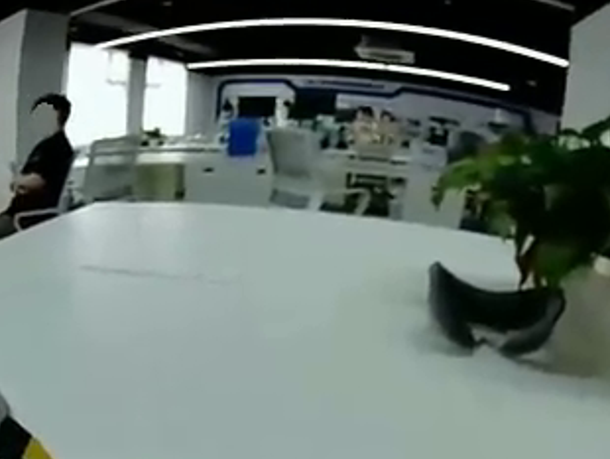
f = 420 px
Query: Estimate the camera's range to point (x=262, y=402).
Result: 0.342 m.
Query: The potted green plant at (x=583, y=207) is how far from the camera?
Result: 0.394 m.
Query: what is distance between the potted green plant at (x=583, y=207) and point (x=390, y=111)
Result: 5.086 m.
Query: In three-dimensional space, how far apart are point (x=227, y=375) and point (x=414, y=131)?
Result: 5.019 m.
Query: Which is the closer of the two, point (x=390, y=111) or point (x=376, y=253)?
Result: Point (x=376, y=253).
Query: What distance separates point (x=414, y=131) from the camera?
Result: 4.993 m.
